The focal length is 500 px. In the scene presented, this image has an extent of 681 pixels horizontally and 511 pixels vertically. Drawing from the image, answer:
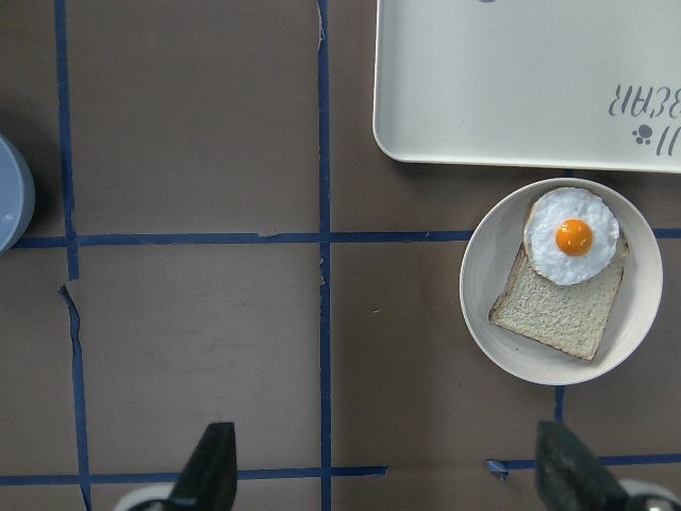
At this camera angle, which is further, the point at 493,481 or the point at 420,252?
the point at 493,481

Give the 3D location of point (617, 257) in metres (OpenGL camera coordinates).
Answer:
(0.260, 0.000, -0.482)

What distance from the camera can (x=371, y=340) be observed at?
506 millimetres

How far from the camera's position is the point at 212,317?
49.2 centimetres

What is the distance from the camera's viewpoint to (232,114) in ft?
1.504

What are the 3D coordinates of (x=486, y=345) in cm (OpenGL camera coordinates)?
(13.2, -8.6, -47.9)

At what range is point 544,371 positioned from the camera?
491 millimetres

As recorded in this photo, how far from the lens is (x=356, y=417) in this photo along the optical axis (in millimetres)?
521

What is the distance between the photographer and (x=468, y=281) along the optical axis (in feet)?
1.563

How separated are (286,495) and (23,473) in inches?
10.78

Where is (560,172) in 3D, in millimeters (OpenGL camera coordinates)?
(205, 82, -483)

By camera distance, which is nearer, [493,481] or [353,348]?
[353,348]

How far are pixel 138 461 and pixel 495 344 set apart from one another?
387 mm

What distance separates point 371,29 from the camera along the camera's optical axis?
17.75 inches

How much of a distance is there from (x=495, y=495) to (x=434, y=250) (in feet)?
0.941

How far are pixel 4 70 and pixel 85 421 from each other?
0.343 m

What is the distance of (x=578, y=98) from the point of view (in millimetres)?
468

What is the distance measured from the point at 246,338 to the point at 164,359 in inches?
3.34

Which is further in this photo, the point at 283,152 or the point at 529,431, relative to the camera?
the point at 529,431

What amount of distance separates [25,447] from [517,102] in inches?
23.62

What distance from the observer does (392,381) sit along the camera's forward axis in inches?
20.30
